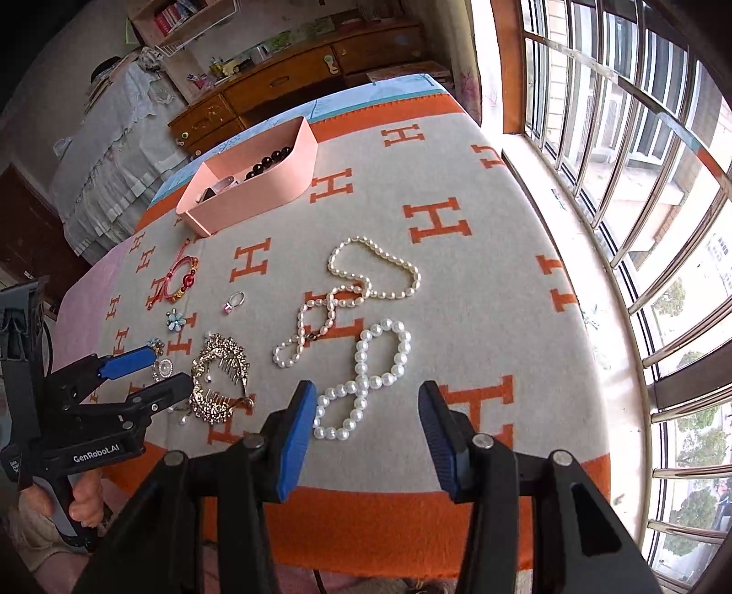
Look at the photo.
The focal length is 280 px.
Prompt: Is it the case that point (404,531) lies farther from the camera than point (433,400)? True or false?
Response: True.

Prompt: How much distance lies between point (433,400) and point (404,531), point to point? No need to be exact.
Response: 10 centimetres.

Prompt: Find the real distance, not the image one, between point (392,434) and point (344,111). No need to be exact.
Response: 44 centimetres.

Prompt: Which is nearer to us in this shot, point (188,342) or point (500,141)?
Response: Point (188,342).

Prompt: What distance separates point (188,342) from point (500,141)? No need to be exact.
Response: 89 centimetres.

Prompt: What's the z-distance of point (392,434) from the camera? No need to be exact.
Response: 15 centimetres.

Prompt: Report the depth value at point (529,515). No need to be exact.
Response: 11 centimetres.

